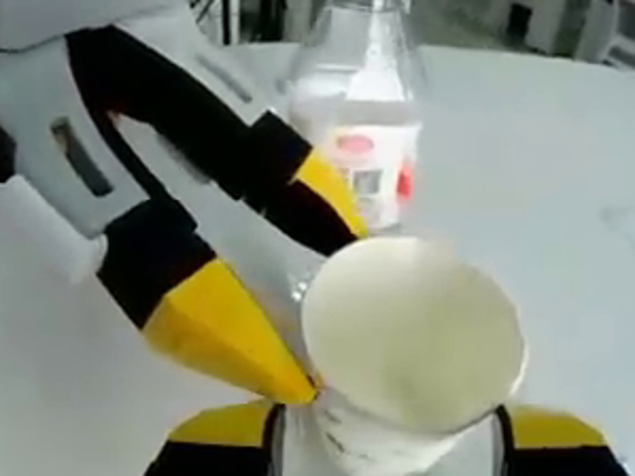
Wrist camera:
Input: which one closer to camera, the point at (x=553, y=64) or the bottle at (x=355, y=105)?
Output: bottle at (x=355, y=105)
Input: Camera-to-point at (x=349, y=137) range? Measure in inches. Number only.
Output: 6.4
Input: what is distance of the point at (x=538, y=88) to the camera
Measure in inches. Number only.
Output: 21.7
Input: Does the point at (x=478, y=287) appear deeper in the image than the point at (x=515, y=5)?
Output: nope
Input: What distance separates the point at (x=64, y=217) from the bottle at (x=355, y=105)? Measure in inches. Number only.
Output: 4.2
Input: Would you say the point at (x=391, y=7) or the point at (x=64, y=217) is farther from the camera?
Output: point at (x=391, y=7)
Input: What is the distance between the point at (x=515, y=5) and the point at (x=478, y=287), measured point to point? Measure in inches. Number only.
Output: 182.8
